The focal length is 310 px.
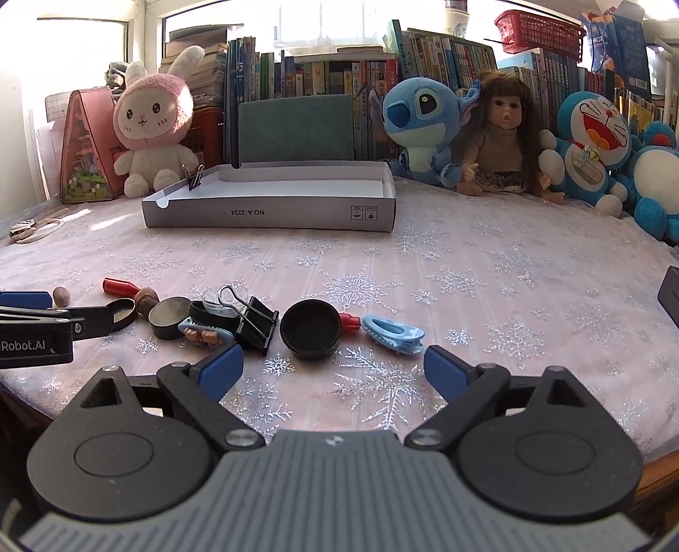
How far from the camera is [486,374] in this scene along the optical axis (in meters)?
0.08

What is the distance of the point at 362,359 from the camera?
0.17 m

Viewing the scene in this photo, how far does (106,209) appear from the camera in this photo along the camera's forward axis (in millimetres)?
424

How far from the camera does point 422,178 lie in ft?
1.65

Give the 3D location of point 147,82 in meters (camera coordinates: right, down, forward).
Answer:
(-0.335, -0.336, 0.417)

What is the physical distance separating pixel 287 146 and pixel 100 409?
548 millimetres

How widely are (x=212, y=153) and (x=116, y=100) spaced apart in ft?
1.07

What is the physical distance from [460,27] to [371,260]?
67.9 cm

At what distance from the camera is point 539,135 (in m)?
0.44

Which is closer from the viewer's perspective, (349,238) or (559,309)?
(559,309)

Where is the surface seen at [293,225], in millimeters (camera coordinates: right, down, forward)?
(-44, -46, 323)

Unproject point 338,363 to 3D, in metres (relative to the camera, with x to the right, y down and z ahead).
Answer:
(0.002, 0.050, 0.168)

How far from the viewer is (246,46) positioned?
0.50 metres

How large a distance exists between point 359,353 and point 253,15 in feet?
3.20

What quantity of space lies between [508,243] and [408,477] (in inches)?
12.45

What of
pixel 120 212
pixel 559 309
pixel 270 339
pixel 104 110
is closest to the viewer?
pixel 270 339

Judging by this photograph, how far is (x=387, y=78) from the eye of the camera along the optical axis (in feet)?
1.76

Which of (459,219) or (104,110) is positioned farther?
(104,110)

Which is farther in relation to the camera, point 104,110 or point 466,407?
point 104,110

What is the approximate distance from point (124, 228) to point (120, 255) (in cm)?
9.1

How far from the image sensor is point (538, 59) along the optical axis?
1.469 feet

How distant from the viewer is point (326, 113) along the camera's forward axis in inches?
20.36

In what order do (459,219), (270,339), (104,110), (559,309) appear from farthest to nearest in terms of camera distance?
(104,110) → (459,219) → (559,309) → (270,339)
